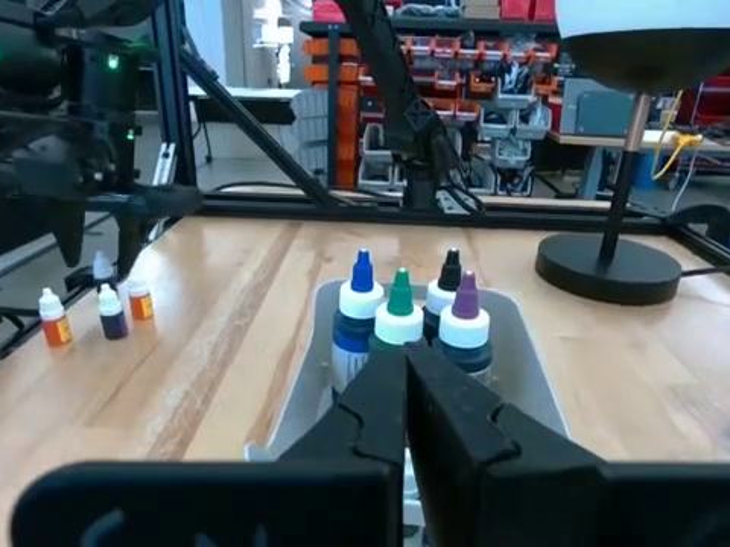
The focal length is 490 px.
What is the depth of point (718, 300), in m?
0.52
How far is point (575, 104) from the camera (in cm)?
208.7
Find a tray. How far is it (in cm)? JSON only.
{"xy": [520, 382], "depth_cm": 28.9}
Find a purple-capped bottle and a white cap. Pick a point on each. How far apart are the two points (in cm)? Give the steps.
Purple-capped bottle: at (463, 342), depth ≈ 27.3 cm
White cap: at (111, 309), depth ≈ 41.7 cm
Offset in the image plane ≈ 26.7 cm
Depth offset = 41.7 - 27.3 = 14.4 cm
Total distance = √(offset in the image plane² + depth offset²) = √(26.7² + 14.4²) = 30.3 cm
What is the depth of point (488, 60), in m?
2.05
